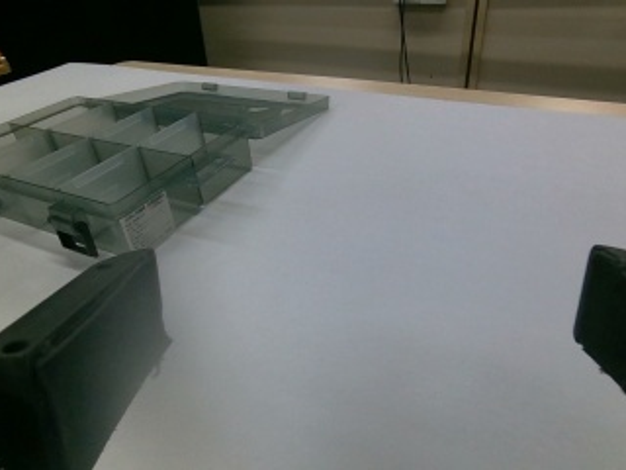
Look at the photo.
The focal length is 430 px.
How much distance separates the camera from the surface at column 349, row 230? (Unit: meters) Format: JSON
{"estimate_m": 0.265}

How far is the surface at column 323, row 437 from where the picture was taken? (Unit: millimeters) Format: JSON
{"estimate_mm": 162}

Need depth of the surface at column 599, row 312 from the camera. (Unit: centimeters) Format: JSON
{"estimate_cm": 8.0}

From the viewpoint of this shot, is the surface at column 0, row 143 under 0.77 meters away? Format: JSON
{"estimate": true}

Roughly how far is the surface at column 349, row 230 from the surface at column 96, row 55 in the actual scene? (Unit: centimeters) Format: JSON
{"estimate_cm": 113.0}

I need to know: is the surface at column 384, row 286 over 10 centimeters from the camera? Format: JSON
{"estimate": true}

